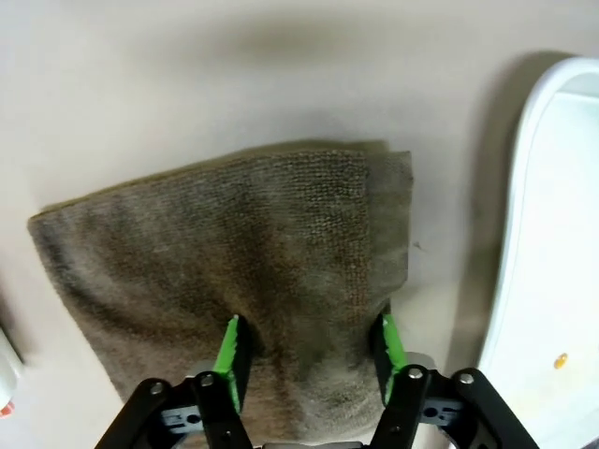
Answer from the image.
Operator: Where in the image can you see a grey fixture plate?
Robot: Not in the image
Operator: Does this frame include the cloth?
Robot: Yes
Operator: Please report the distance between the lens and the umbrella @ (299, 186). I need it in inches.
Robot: Not in this picture
